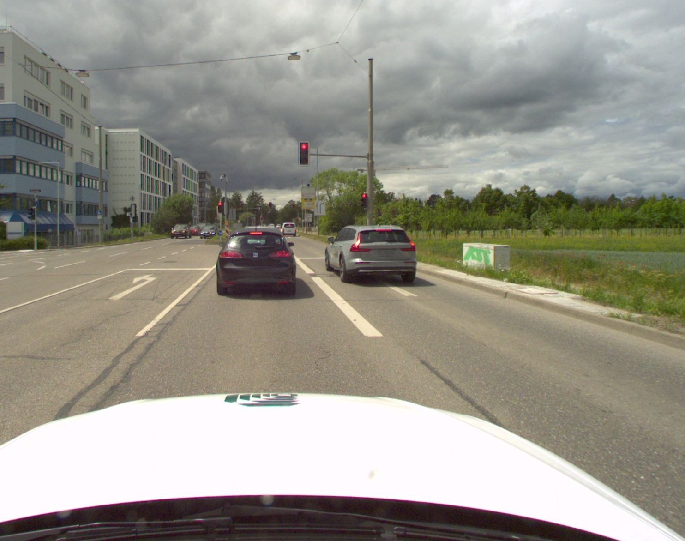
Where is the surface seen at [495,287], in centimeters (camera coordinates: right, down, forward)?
(307, 30, 1031)

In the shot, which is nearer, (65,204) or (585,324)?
(585,324)

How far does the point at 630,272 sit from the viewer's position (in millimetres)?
18574

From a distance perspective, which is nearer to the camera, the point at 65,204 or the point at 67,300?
the point at 67,300

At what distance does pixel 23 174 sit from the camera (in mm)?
39197

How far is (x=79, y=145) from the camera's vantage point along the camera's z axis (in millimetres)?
52737

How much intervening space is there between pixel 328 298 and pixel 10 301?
661 centimetres

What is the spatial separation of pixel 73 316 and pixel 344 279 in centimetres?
665

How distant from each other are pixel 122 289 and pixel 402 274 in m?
7.01

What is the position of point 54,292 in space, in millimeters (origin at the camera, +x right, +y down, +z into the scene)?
(-6667, 550, 9371)

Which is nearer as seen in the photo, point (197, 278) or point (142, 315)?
point (142, 315)

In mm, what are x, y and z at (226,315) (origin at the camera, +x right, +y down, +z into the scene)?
(-1976, 739, 7351)

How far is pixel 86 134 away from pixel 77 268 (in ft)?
167

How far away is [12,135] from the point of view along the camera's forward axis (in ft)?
122

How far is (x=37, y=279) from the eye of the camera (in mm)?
12009

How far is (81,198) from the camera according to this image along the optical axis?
52242 mm

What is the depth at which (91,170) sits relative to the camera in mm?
55035

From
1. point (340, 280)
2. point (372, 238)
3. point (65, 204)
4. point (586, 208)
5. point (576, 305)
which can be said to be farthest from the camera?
point (586, 208)

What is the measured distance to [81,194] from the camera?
52374mm

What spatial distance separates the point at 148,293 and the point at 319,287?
13.3ft

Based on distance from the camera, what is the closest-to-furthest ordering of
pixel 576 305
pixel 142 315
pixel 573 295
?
1. pixel 142 315
2. pixel 576 305
3. pixel 573 295

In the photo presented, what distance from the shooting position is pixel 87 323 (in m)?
6.41

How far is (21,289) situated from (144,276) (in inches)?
132
